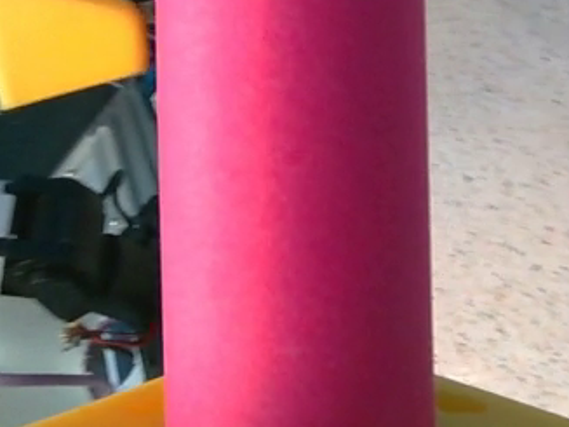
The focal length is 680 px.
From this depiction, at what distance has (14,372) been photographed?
26.98 inches

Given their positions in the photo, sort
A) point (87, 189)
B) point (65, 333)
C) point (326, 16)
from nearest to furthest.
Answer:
point (326, 16) < point (87, 189) < point (65, 333)

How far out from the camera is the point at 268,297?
5.5 centimetres

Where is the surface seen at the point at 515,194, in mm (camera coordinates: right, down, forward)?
(131, -11, 384)

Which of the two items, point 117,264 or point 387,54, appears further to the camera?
point 117,264

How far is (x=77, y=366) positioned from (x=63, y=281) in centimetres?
19.1

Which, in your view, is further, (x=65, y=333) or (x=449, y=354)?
(x=65, y=333)

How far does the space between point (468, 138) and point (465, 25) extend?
0.089m

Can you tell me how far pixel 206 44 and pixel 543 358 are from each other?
32.8 centimetres

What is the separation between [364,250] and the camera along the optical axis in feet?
0.182

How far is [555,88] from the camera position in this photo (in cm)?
38.9

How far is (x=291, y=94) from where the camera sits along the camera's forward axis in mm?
54

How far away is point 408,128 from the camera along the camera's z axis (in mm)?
57

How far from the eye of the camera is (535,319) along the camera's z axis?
1.152ft

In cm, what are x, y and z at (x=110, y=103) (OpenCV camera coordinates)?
(-20.8, -13.2, 81.1)

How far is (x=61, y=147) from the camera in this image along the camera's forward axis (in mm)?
841

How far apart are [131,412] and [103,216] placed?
459mm

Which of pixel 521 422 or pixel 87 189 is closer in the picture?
pixel 521 422

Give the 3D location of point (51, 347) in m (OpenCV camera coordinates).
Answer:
(-0.230, 0.131, 0.689)

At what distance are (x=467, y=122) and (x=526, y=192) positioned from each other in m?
0.067

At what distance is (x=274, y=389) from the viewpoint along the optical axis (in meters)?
0.055

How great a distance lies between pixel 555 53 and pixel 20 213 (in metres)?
0.370

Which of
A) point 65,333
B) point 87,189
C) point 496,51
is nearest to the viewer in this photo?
point 496,51
